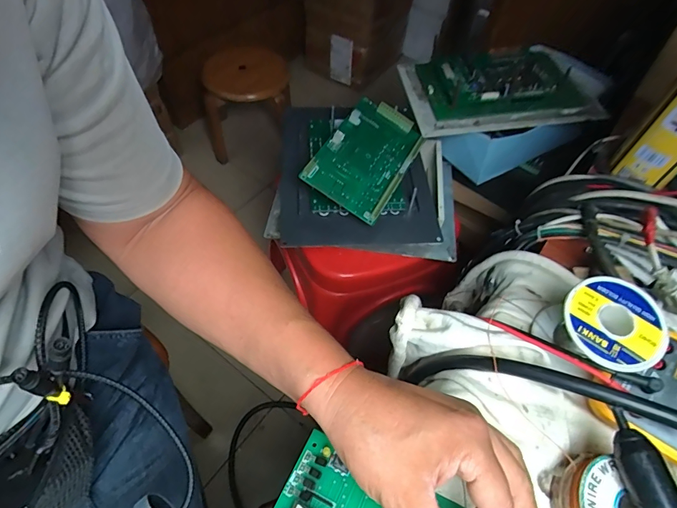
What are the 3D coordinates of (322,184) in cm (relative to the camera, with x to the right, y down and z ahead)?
(-2.1, -9.3, 53.5)

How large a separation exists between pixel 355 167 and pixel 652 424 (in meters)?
0.418

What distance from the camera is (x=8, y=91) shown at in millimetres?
170

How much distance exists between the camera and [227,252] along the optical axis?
29.6 centimetres

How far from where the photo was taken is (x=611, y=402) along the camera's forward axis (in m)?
0.266

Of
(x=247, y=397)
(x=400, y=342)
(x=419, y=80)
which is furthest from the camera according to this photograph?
(x=247, y=397)

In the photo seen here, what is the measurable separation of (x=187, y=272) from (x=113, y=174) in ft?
0.269

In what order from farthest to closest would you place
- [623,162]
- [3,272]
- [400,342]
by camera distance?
1. [623,162]
2. [400,342]
3. [3,272]

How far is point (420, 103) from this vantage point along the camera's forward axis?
687 millimetres

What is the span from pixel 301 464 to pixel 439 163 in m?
0.517

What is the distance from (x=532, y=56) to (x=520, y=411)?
2.124 feet

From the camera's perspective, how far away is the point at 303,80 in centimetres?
151.0

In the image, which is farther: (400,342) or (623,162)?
(623,162)

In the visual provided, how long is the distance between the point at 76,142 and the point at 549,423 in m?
0.353

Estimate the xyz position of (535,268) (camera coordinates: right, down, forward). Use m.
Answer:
(0.186, 0.014, 0.379)

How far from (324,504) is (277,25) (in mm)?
1460

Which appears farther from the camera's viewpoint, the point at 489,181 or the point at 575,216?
the point at 489,181

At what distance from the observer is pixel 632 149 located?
1.518 feet

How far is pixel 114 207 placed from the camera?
0.859 ft

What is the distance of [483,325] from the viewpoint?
341 millimetres

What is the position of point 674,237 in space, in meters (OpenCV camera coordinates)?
(0.312, -0.016, 0.372)

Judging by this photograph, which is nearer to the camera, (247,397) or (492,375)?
(492,375)

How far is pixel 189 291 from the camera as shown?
0.293m
